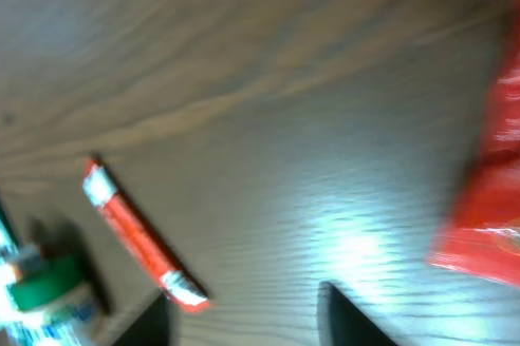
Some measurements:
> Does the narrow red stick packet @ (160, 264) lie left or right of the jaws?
left
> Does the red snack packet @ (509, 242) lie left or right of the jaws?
right
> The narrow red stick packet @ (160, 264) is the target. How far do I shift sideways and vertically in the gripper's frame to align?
left by 67 millimetres, down by 103 millimetres
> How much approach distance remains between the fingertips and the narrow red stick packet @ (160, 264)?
about 159 millimetres
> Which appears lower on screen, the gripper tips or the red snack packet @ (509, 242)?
the gripper tips
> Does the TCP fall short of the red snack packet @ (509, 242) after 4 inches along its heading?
no
